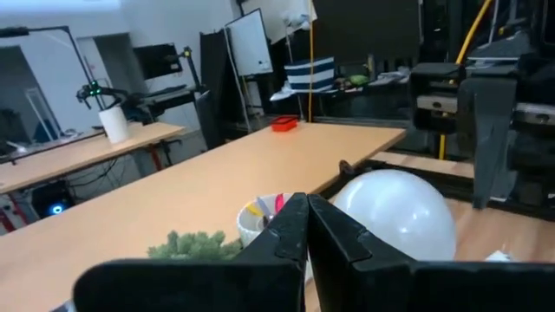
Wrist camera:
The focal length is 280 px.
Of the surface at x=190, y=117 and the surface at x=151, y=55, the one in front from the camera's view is the surface at x=151, y=55.
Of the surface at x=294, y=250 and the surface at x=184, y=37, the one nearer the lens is the surface at x=294, y=250.
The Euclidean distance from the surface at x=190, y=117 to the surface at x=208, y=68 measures 0.74 m.
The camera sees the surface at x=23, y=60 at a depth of 3.07 m.
